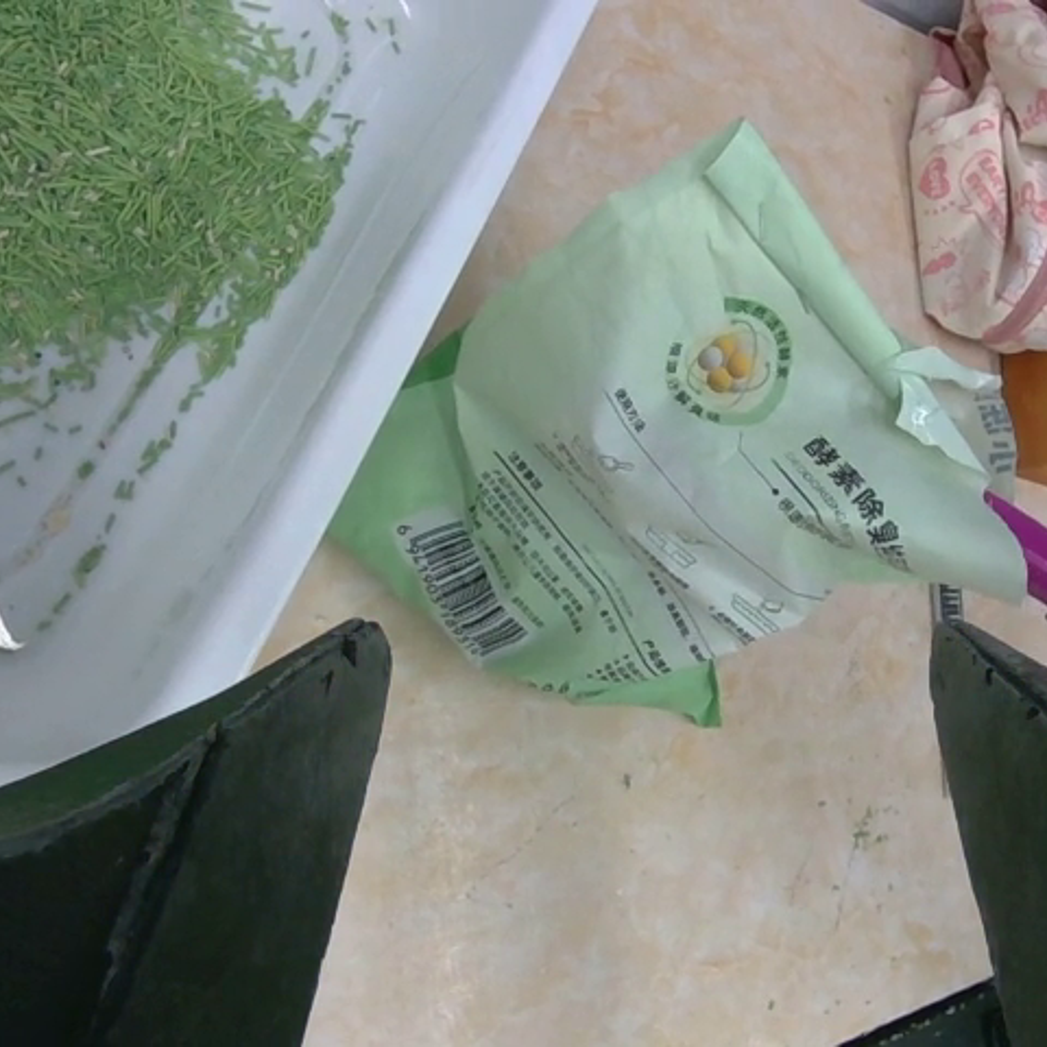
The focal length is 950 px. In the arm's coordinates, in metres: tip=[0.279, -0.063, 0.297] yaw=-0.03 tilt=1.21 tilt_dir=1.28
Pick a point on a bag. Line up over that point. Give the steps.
Bag: at (644, 470)
Spot straight below the gripper: (263, 721)
Error right in the picture ~ 0.092 m
Error up in the picture ~ 0.085 m
Picture right, in the arm's axes = (cos(yaw), sin(yaw)) = (cos(-0.03), sin(-0.03)) = (1.000, -0.030)
Picture up, in the arm's axes = (-sin(yaw), cos(yaw)) = (0.030, 1.000)
Move = error right * picture right + error up * picture up = 0.092 * (1.000, -0.030) + 0.085 * (0.030, 1.000) = (0.095, 0.082) m
Target = tip + move = (0.279, -0.063) + (0.095, 0.082) = (0.374, 0.019) m
Length of the move = sqrt(0.095**2 + 0.082**2) = 0.125 m
Lined up already (within 0.02 m)? 0.125 >= 0.02, so no
